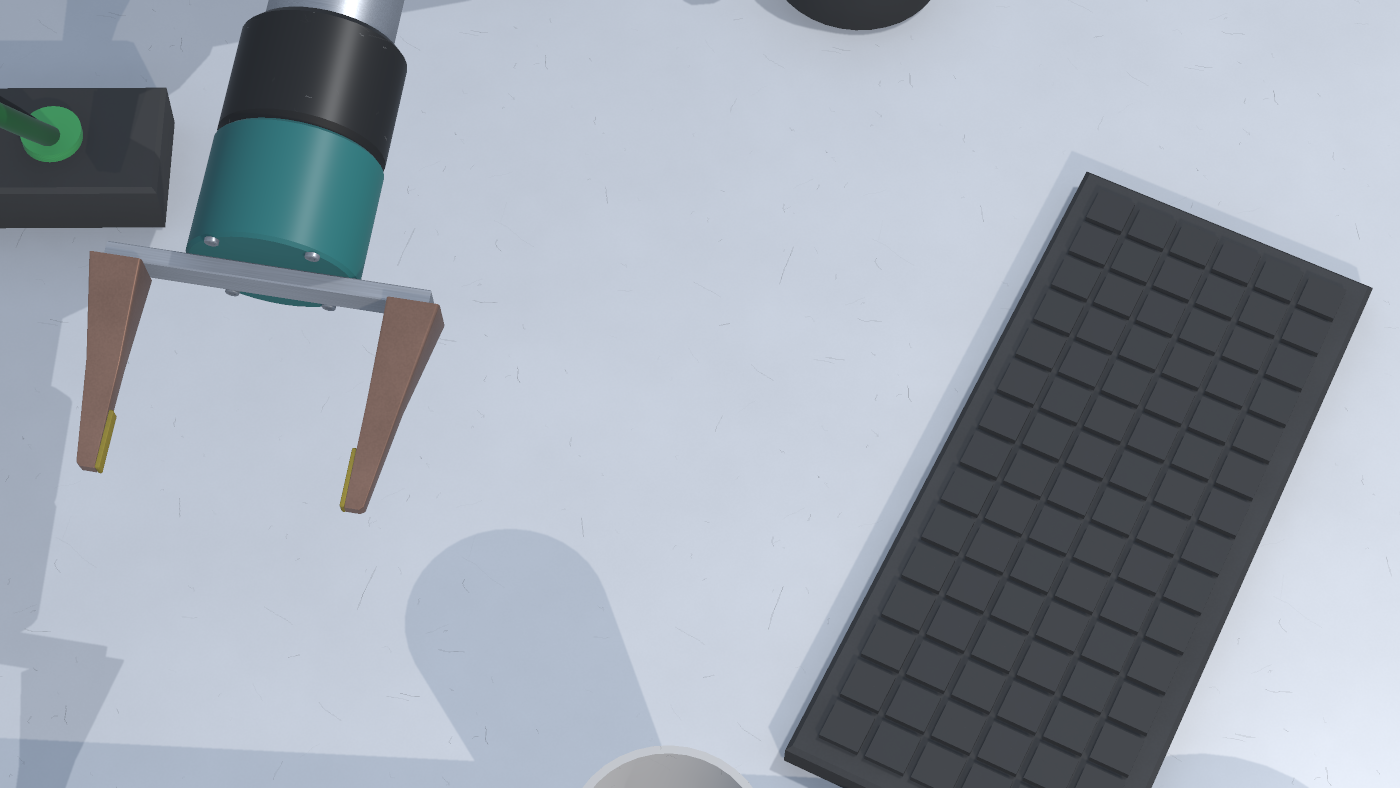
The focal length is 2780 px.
**Along the viewing direction, how far away is the keyboard at x=1086, y=511? (in centimetres)**
110.4 centimeters.

**How far does the camera sit from the spot at x=48, y=629? (in centimetres)**
108.6 centimeters.

**Compute the depth of the spot at x=825, y=260 in camera coordinates. (in centimetres)**
118.2 centimeters.

**What's the distance from my viewpoint to the spot at x=1198, y=44? (in centimetres)**
124.5 centimeters.

**Give the 3D distance separating the spot at x=1198, y=44 and the spot at x=941, y=511. (in centimetres)**
27.9 centimeters.

**Of the two, the spot at x=1312, y=369 and the spot at x=374, y=113, which one is farther back?**
The spot at x=1312, y=369.

**What's the distance to the spot at x=941, y=511 from the camera position? (in centimetres)**
110.2 centimeters.

**How far back from the lens is the spot at x=676, y=739? (in centimetres)**
106.8 centimeters.

